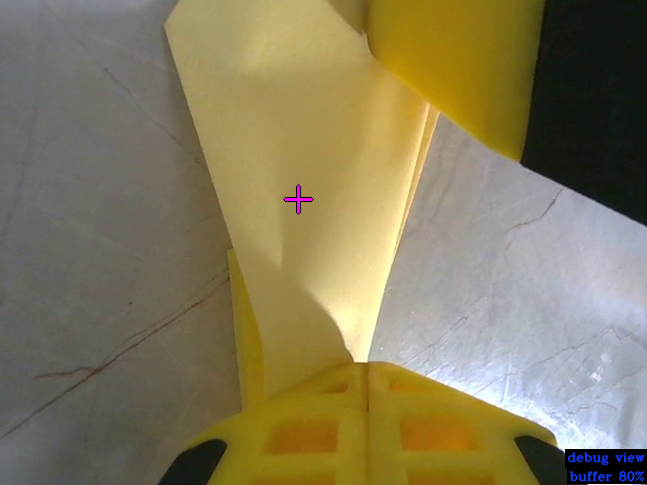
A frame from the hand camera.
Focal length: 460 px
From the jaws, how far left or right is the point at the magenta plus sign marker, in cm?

left by 1.3 centimeters

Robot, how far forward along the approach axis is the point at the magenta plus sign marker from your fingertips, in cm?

around 0.9 centimeters

